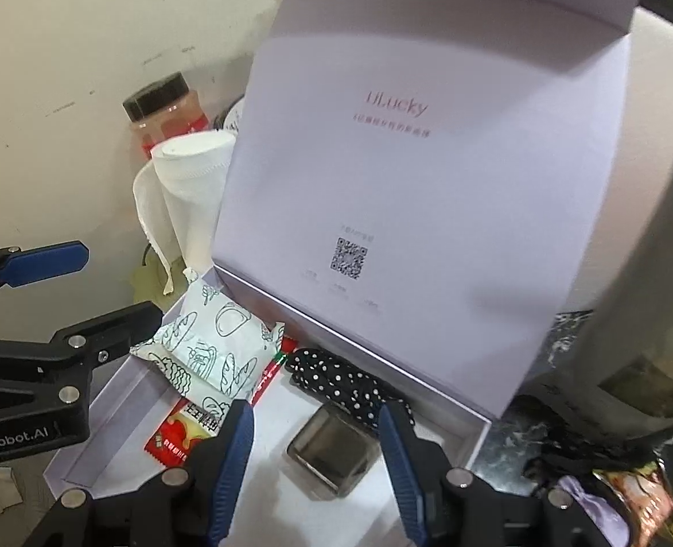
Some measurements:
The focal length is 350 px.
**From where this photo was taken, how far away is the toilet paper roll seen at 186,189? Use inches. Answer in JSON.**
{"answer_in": 7.8}

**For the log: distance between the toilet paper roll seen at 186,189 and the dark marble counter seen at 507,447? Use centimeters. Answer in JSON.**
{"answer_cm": 26.2}

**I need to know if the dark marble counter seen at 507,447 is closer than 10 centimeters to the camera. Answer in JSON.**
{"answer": false}

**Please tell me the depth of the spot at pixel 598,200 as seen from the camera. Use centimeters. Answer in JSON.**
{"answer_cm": 10.7}

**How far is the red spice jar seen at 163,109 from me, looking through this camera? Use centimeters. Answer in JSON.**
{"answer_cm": 21.9}

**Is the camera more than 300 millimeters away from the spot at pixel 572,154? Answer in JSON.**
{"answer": false}

